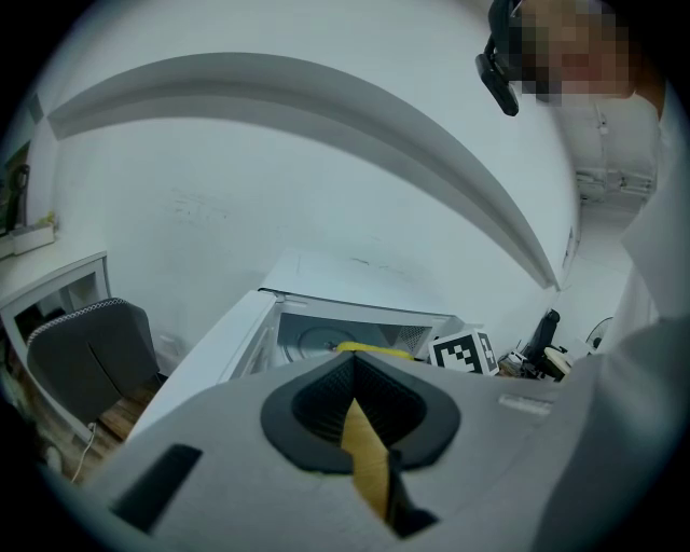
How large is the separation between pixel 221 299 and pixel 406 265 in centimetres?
74.0

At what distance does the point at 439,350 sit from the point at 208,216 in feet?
2.27

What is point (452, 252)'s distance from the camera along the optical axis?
27.56 inches

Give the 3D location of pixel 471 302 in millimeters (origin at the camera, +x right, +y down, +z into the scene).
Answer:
(769, 170, 853)

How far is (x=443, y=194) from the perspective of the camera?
0.60 meters

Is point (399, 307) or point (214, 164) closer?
point (399, 307)

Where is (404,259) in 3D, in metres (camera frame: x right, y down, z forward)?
(0.238, -0.064, 0.645)

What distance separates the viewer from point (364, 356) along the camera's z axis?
98mm

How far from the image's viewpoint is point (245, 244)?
0.48 metres

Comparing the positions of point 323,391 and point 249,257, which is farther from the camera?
point 249,257

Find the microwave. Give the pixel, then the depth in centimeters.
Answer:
(323, 323), 49.1 centimeters

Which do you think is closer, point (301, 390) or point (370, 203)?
point (301, 390)

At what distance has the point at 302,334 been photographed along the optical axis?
16.43 inches

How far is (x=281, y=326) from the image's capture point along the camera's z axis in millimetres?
414

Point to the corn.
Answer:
(372, 348)

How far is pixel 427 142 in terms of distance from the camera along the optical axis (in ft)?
1.52

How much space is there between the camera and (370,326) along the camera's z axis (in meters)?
0.52

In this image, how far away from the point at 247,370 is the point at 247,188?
1.758 feet

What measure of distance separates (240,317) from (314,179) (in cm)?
49.6
